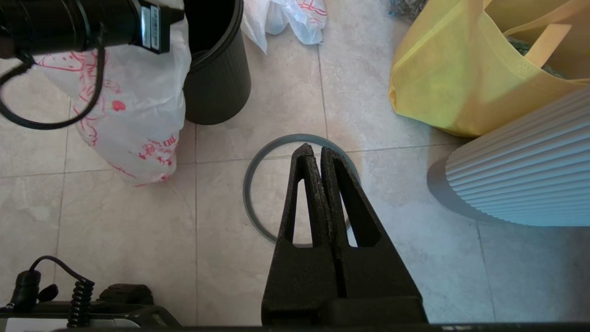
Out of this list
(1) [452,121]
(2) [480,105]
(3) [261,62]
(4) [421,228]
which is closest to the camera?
(2) [480,105]

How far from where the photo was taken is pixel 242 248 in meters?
0.64

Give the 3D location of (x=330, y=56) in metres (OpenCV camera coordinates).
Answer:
(0.082, -0.268, 0.722)

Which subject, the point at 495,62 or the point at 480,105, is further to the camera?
the point at 480,105

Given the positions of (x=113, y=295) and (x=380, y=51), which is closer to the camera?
(x=113, y=295)

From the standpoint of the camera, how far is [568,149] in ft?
1.01

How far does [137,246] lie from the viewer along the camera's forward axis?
2.097ft

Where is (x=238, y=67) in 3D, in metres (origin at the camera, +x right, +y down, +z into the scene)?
(-0.106, -0.182, 0.541)

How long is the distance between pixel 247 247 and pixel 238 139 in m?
0.24

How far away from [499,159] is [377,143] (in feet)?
0.93

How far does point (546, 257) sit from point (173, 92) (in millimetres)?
792

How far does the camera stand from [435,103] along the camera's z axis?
574mm

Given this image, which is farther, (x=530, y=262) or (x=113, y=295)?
(x=530, y=262)

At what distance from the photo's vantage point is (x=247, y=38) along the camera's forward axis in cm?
73.8

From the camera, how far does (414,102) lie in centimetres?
61.5

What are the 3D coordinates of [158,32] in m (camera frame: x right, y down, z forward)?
(-0.151, -0.147, 0.321)

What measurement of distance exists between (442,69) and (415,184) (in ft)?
0.81

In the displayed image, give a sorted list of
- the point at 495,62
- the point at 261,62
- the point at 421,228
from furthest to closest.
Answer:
the point at 261,62, the point at 421,228, the point at 495,62

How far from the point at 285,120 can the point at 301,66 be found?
14.3 cm

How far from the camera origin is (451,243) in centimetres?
63.1

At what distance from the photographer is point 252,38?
0.65 m

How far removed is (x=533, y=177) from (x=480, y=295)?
0.36 meters

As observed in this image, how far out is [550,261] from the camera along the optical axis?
62.3 cm
